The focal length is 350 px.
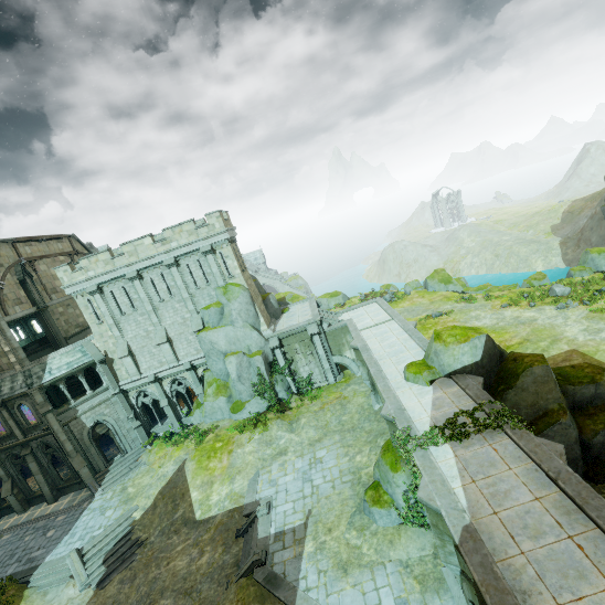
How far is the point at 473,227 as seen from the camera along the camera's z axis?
76490 millimetres

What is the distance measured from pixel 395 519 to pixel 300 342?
16.5 metres

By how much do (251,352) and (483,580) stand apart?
73.9 ft

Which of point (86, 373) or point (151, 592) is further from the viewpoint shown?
point (86, 373)

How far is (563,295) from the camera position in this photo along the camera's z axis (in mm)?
31388

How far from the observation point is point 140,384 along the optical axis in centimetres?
3105

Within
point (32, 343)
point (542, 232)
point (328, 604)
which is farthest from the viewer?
point (542, 232)

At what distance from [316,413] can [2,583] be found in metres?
21.8

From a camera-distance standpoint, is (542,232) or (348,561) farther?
(542,232)

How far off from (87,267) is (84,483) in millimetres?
16901

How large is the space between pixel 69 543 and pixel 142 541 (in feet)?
18.0

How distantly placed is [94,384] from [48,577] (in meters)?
15.5

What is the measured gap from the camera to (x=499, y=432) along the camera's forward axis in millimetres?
12802

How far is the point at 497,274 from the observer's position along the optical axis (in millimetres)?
64608

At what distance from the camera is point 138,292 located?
29539 mm

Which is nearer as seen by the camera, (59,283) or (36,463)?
(36,463)

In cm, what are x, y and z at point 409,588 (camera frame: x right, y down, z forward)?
(421, 1126, 1356)

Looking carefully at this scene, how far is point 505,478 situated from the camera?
438 inches

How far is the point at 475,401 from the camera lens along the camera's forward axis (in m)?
14.9

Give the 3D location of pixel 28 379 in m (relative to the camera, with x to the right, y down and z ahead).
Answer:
(-20.50, 5.78, 27.55)

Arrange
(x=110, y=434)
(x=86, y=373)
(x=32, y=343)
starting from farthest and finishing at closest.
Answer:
(x=32, y=343), (x=86, y=373), (x=110, y=434)

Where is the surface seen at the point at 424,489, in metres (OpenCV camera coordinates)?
(4.12, 6.29, 11.61)

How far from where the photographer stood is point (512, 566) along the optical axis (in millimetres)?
8709
